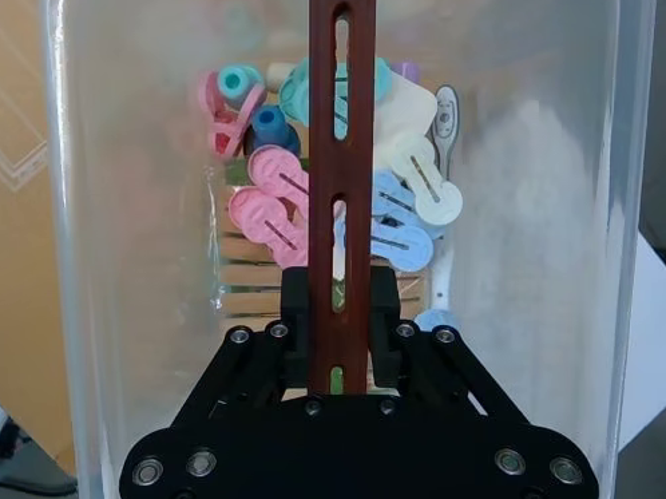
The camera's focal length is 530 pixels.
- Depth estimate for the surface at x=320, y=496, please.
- 4.1 in
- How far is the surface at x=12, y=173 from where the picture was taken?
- 16.9 in
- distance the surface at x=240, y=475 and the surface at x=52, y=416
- 16.7 in
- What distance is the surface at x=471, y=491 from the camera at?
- 4.2 in
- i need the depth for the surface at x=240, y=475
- 4.3 in
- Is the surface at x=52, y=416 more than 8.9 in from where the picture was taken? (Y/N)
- Y
